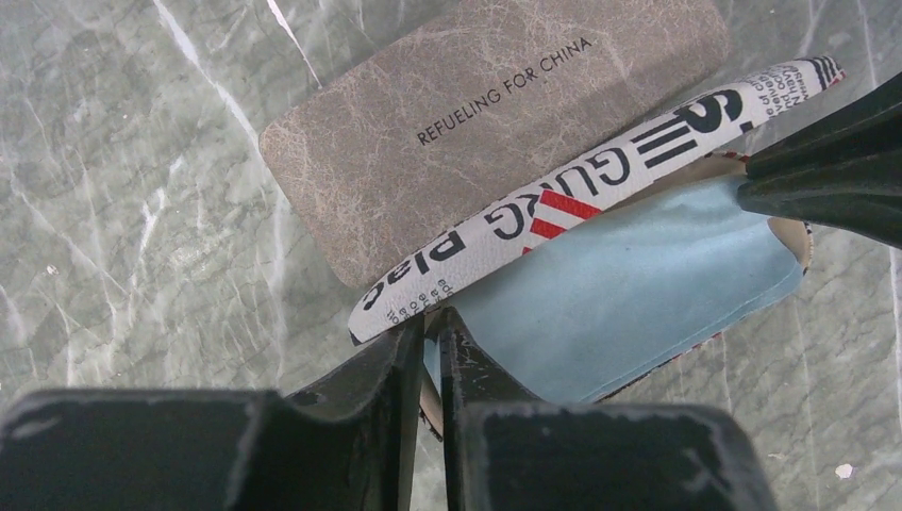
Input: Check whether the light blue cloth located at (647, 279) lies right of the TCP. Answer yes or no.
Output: Yes
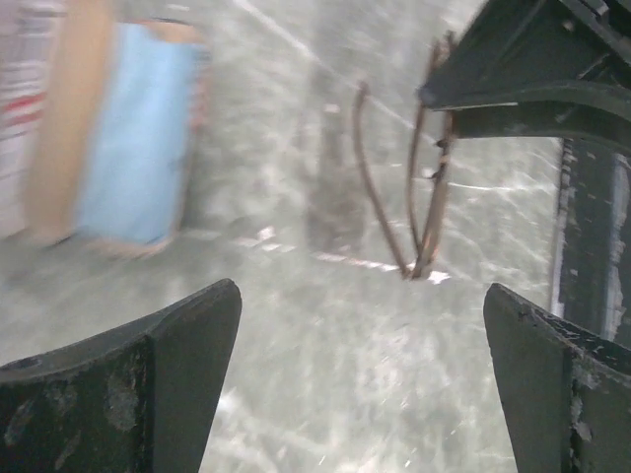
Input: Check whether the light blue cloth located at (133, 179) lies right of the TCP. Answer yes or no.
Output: No
